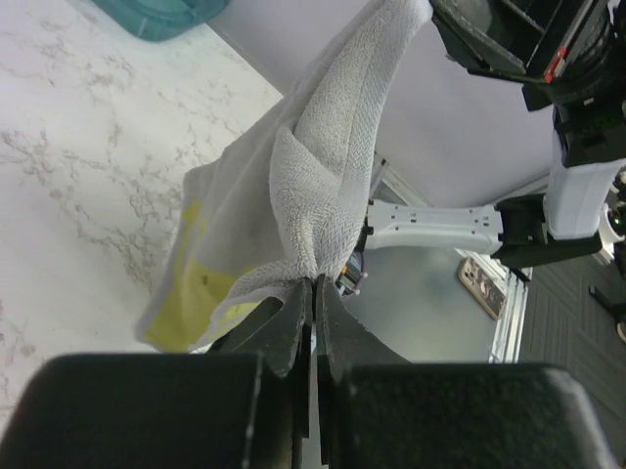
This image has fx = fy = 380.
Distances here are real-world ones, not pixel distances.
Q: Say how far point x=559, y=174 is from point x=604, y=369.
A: ~250.5 centimeters
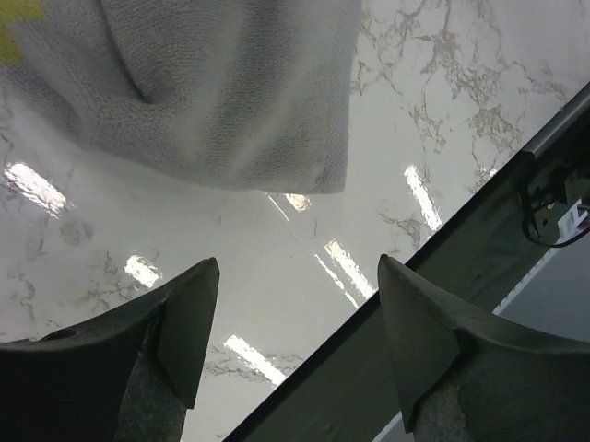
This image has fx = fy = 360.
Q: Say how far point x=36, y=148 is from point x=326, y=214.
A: ~15.1 centimeters
